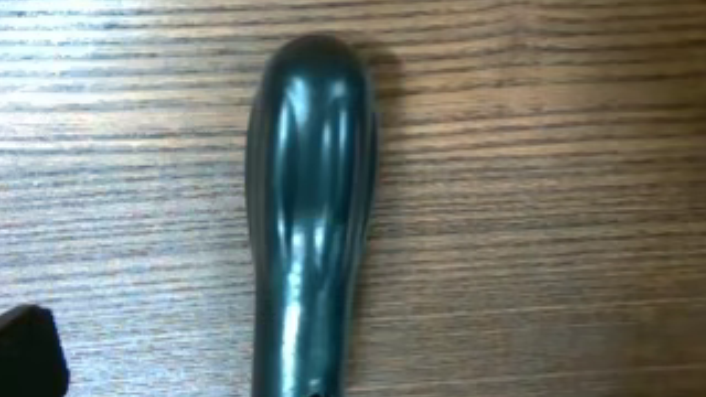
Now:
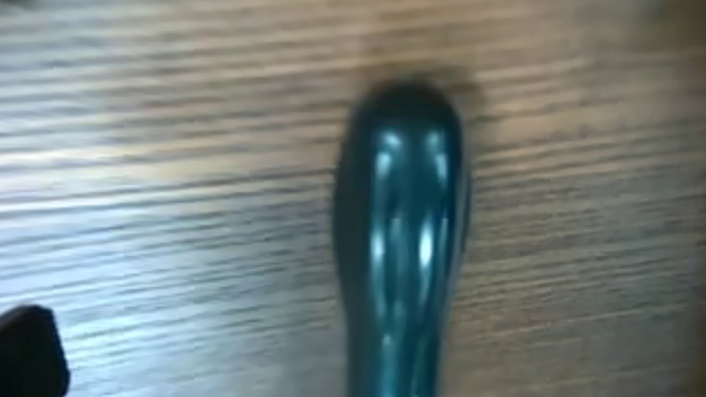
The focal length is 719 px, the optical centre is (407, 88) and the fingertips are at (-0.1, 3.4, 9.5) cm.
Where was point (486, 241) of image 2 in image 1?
[404, 217]
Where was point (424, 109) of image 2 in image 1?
[330, 58]
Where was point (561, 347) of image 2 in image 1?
[482, 338]
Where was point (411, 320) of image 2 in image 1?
[313, 270]
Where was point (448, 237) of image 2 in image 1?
[351, 186]
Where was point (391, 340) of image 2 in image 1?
[293, 291]
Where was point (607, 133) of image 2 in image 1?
[524, 115]
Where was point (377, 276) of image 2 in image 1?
[281, 226]
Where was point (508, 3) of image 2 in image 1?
out of view
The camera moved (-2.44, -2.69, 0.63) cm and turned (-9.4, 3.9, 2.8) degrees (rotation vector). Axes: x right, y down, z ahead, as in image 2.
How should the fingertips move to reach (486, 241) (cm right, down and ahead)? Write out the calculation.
In image 1: (404, 217)
Lens distortion: small
Corrected for the turn = (404, 217) rotated by (9.4, -3.9, -2.8) degrees = (359, 99)
Parallax in y = 99 - 241 = -142 px
Pixels from centre = 99 - 88 = 11 px
Depth = (focal length * move down - pixels from centre * move ahead) / parallax = (719 * (-2.69) - 11 * 0.63) / (-142) = (-1934.11 - 6.93) / (-142) = -1941.04 / (-142) = 13.7 cm
Right of the camera = (x - centre x) * depth / focal length = (486 - 407) * 13.7 / 719 = 1.5 cm
Down from the camera = (y - centre y) * depth / focal length = (241 - 88) * 13.7 / 719 = 2.9 cm
From the fingertips = (right, down, depth) - fingertips = (1.5, 2.9, 13.7) - (-0.1, 3.4, 9.5) = (1.6, -0.5, 4.2) cm
Between the fingers? no
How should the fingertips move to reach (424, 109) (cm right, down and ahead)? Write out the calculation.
In image 1: (330, 58)
Lens distortion: small
Corrected for the turn = (330, 58) rotated by (9.4, -3.9, -2.8) degrees = (274, -58)
Parallax in y = -58 - 109 = -167 px
Pixels from centre = -58 - 88 = -146 px
Depth = (focal length * move down - pixels from centre * move ahead) / parallax = (719 * (-2.69) - (-146) * 0.63) / (-167) = (-1934.11 - (-91.98)) / (-167) = -1842.13 / (-167) = 11.0 cm
Right of the camera = (x - centre x) * depth / focal length = (424 - 407) * 11.0 / 719 = 0.3 cm
Down from the camera = (y - centre y) * depth / focal length = (109 - 88) * 11.0 / 719 = 0.3 cm
From the fingertips = (right, down, depth) - fingertips = (0.3, 0.3, 11.0) - (-0.1, 3.4, 9.5) = (0.4, -3.1, 1.5) cm
Between the fingers? no
